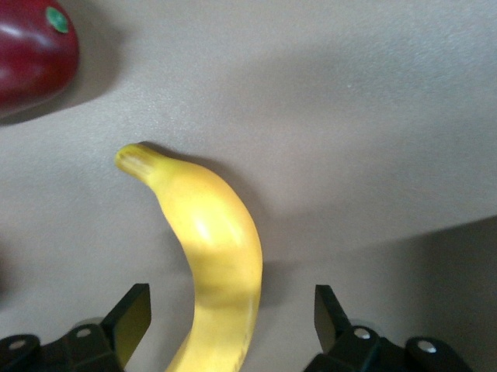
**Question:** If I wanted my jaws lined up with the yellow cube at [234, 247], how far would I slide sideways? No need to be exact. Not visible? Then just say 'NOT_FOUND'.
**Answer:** NOT_FOUND

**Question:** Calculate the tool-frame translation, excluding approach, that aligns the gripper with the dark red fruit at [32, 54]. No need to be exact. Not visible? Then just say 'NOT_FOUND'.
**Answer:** left by 3 in, then up by 5 in

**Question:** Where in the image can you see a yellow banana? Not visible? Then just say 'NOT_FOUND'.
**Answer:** [217, 256]

